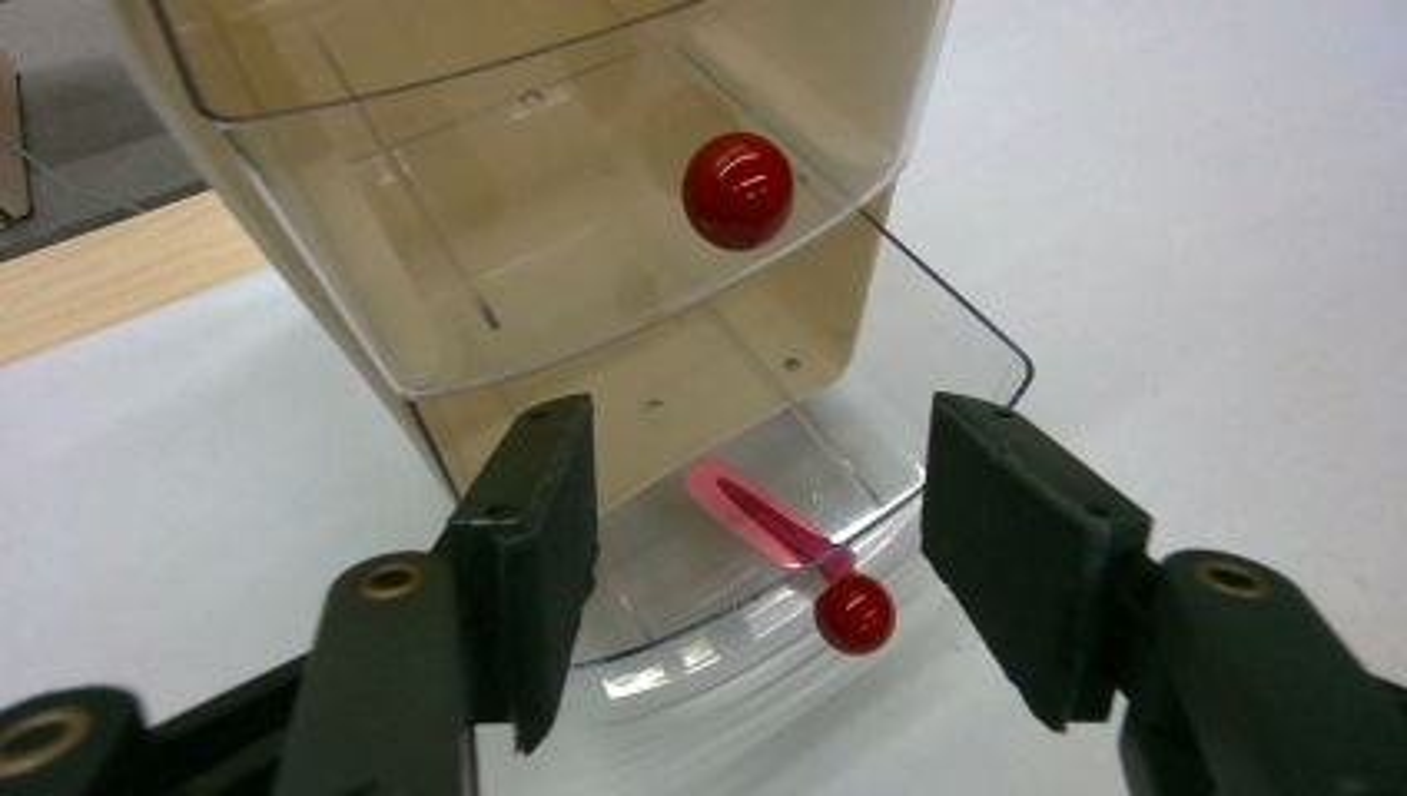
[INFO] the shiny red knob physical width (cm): 1.7
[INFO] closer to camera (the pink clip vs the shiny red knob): shiny red knob
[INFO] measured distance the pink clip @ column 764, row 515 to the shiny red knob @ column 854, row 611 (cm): 8.0
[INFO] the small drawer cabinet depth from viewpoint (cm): 21.6
